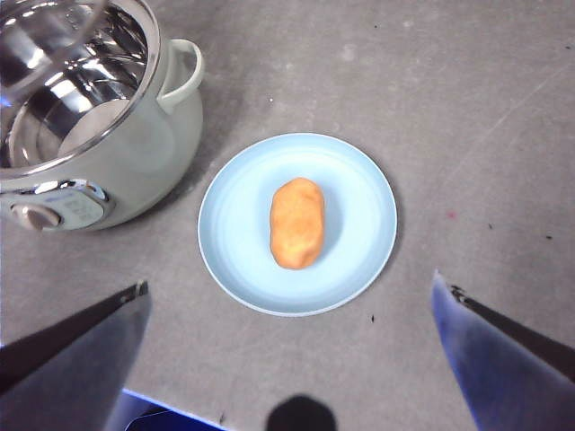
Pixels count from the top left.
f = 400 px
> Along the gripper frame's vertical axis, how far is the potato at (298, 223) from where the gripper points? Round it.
Move 7 centimeters down.
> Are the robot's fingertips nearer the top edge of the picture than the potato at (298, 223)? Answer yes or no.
No.
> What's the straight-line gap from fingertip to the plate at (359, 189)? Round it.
Distance is 30 centimeters.
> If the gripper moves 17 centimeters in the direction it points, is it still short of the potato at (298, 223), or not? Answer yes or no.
Yes
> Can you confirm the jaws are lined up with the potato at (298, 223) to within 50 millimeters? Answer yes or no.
No
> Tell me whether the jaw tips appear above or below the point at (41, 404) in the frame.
In the frame, the jaw tips are above the point at (41, 404).
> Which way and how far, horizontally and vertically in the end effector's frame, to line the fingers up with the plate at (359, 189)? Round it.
It's 7 centimeters right and 6 centimeters down.
